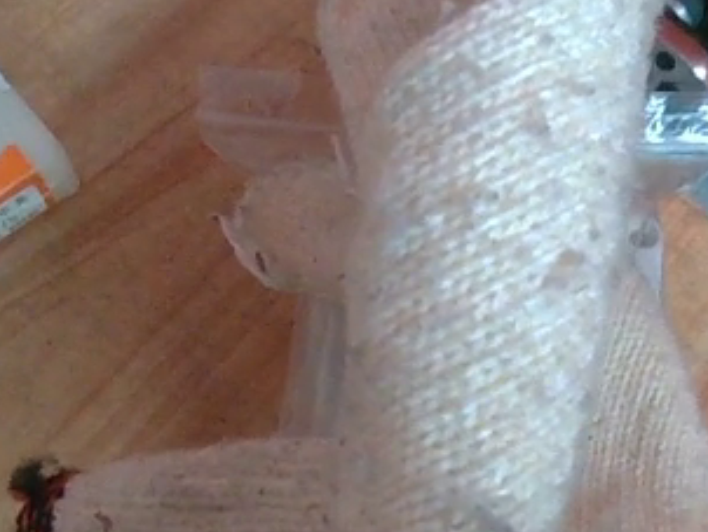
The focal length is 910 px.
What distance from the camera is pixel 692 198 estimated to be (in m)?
0.216

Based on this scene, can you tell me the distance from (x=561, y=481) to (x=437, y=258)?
0.077 ft

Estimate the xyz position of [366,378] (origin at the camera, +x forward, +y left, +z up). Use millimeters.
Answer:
(84, -1, -10)

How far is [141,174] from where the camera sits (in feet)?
0.659

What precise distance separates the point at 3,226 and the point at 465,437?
136 mm

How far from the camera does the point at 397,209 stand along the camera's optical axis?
8.5 cm

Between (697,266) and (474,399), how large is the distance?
0.142 m

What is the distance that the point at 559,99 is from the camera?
8.6 centimetres

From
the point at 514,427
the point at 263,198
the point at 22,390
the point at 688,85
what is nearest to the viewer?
the point at 514,427

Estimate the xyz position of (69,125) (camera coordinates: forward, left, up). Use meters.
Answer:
(0.204, 0.061, 0.030)

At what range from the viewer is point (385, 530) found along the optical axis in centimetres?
7.9

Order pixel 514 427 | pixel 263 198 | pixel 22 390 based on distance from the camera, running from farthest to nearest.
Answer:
pixel 22 390 → pixel 263 198 → pixel 514 427

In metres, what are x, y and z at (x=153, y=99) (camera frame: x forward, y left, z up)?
(0.208, 0.043, 0.036)

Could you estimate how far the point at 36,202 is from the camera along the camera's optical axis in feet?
0.619

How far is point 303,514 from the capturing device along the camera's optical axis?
0.104 meters

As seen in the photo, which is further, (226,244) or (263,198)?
(226,244)

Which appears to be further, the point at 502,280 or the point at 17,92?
the point at 17,92

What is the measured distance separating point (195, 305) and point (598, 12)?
0.122 meters

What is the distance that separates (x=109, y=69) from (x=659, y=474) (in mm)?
151

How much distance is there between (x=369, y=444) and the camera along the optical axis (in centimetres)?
8.3

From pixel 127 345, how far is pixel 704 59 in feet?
0.503

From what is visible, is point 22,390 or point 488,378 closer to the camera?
point 488,378

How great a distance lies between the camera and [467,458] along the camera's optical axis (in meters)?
0.079
